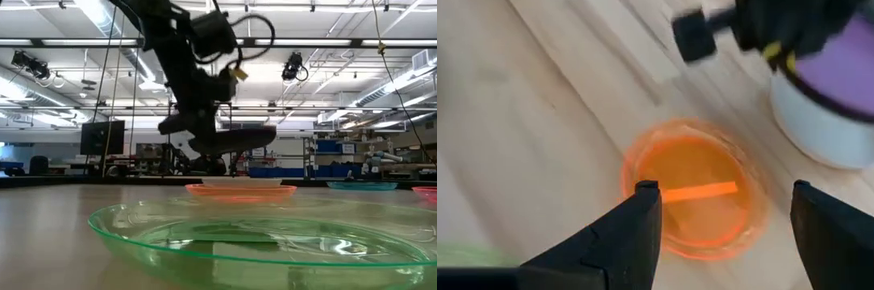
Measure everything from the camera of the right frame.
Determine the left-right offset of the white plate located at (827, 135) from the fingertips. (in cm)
17.0 centimetres to the right
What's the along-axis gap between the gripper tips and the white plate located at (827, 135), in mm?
363 millimetres
